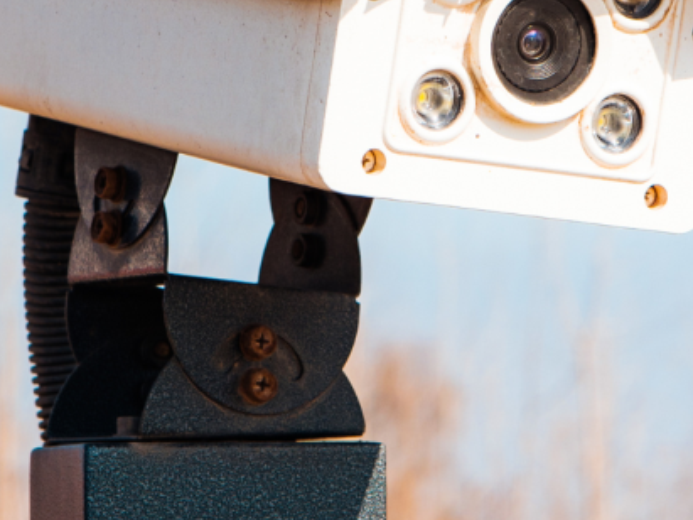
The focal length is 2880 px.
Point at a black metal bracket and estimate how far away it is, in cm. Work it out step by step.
Location: (179, 321)
Edges: (27, 235), (358, 400)
Size in pixels = √((358 - 27)² + (400 - 235)²) = 370 px
Physical size ≈ 14.2 cm
Distance from the camera = focal length × physical size / size in pixels = 2880 × 14.2 / 370 = 110.5 cm
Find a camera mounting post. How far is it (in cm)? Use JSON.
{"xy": [193, 438], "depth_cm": 106.8}
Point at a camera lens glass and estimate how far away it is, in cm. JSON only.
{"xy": [545, 44], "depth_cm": 97.4}
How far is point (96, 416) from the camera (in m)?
1.107
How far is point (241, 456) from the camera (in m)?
1.067
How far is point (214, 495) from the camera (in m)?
1.062
